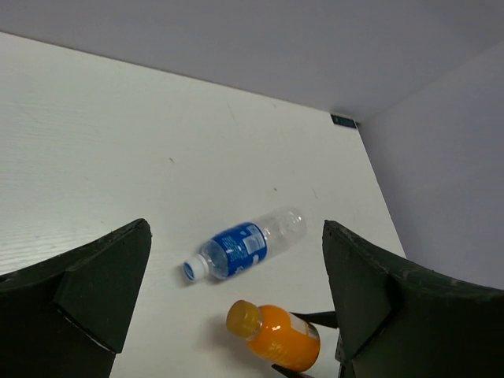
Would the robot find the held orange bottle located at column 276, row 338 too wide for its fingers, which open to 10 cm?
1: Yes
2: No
2: No

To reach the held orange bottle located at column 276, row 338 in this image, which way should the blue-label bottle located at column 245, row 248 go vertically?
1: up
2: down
2: down

